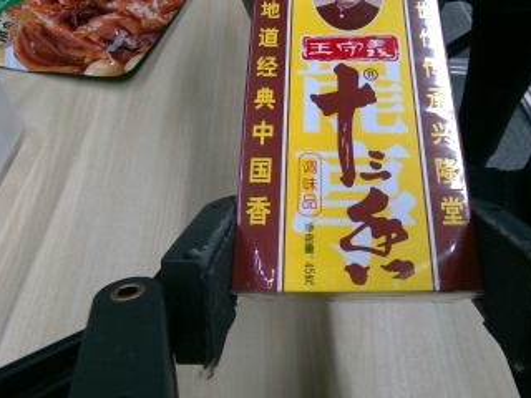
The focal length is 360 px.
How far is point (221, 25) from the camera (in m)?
0.276
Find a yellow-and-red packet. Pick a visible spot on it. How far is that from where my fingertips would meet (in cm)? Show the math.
Where the fingertips would meet: pixel (351, 219), depth ≈ 11.2 cm
Yellow-and-red packet: pixel (354, 204), depth ≈ 8.0 cm
Forward = object depth − fingertip depth = 8.0 − 11.2 = -3.2 cm
Right of the fingertips ≈ -0.2 cm
Down from the fingertips ≈ -0.5 cm
Straight-line distance = √(forward² + right² + down²) = √((-3.2)² + (-0.2)² + (-0.5)²) = 3.2 cm
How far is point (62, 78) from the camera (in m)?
0.225
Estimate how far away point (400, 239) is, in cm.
7.8
